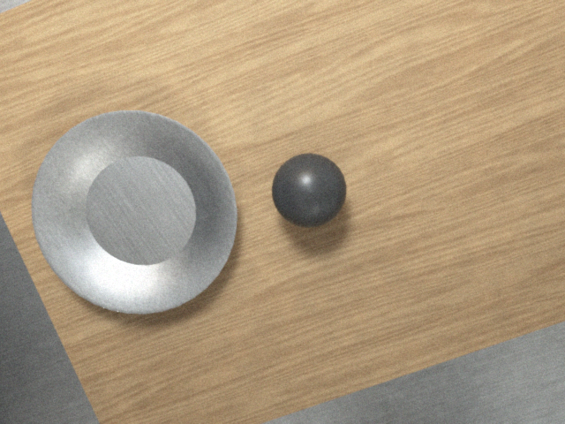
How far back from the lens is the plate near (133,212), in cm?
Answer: Roughly 37.5 centimetres.
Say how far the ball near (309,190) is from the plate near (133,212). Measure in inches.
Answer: Roughly 6.0 inches.
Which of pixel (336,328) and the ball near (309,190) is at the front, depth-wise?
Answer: The ball near (309,190).
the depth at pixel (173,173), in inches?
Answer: Roughly 14.6 inches.
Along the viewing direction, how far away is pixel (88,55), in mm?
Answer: Roughly 358 millimetres.
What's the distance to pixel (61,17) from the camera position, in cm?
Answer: Roughly 35.4 centimetres.
